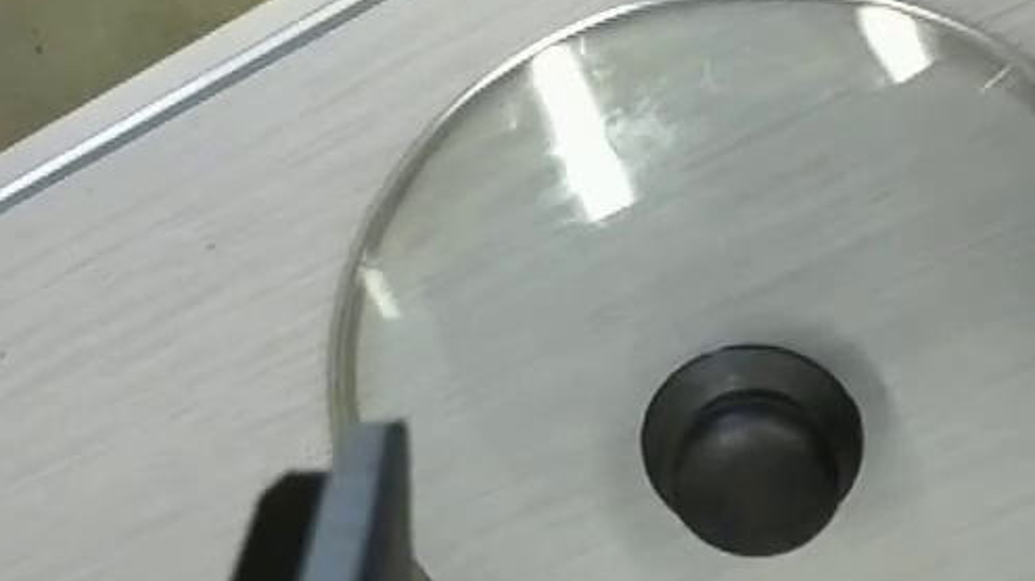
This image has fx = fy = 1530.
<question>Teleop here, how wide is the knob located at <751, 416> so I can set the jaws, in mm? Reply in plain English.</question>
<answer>Something like 57 millimeters.</answer>
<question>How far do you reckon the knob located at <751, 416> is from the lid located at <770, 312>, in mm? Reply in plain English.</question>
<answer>Looks like 53 millimeters.</answer>
